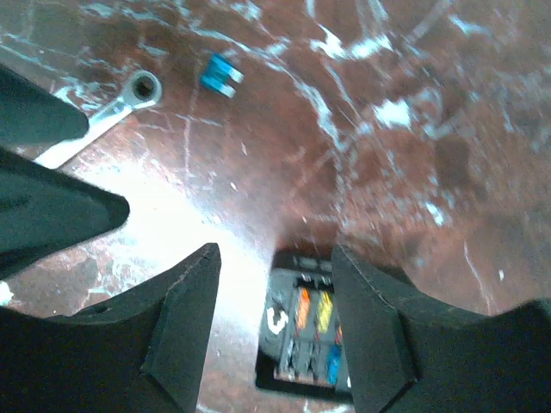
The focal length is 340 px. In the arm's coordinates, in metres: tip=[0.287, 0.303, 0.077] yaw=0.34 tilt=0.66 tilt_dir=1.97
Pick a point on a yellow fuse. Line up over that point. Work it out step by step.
Yellow fuse: at (325, 305)
Where the gripper would land: (273, 216)
Error right in the image ≈ 0.032 m
Error up in the image ≈ -0.047 m
Image right, in the arm's axes = (cos(yaw), sin(yaw)) = (cos(0.34), sin(0.34)) = (0.943, 0.333)
Image up, in the arm's axes = (-sin(yaw), cos(yaw)) = (-0.333, 0.943)
Move = error right × image right + error up × image up = 0.032 × (0.943, 0.333) + (-0.047) × (-0.333, 0.943) = (0.046, -0.034) m
Target = tip + move = (0.287, 0.303) + (0.046, -0.034) = (0.333, 0.269) m
Distance to move = √(0.046² + (-0.034)²) = 0.057 m
Lined up before the move (within 0.02 m)? 0.057 ≥ 0.02, so no
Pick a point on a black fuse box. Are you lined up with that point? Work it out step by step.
Black fuse box: at (301, 359)
Where the gripper would land: (273, 216)
Error right in the image ≈ 0.019 m
Error up in the image ≈ -0.085 m
Image right, in the arm's axes = (cos(yaw), sin(yaw)) = (cos(0.34), sin(0.34)) = (0.943, 0.333)
Image up, in the arm's axes = (-sin(yaw), cos(yaw)) = (-0.333, 0.943)
Move = error right × image right + error up × image up = 0.019 × (0.943, 0.333) + (-0.085) × (-0.333, 0.943) = (0.046, -0.074) m
Target = tip + move = (0.287, 0.303) + (0.046, -0.074) = (0.333, 0.229) m
Distance to move = √(0.046² + (-0.074)²) = 0.087 m
Lined up (within 0.02 m)? 0.087 ≥ 0.02, so no
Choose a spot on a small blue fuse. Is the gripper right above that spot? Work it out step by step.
Small blue fuse: at (219, 72)
Where the gripper would land: (273, 216)
Error right in the image ≈ -0.029 m
Error up in the image ≈ 0.082 m
Image right, in the arm's axes = (cos(yaw), sin(yaw)) = (cos(0.34), sin(0.34)) = (0.943, 0.333)
Image up, in the arm's axes = (-sin(yaw), cos(yaw)) = (-0.333, 0.943)
Move = error right × image right + error up × image up = -0.029 × (0.943, 0.333) + 0.082 × (-0.333, 0.943) = (-0.055, 0.068) m
Target = tip + move = (0.287, 0.303) + (-0.055, 0.068) = (0.232, 0.371) m
Distance to move = √((-0.055)² + 0.068²) = 0.087 m
Lined up (within 0.02 m)? 0.087 ≥ 0.02, so no
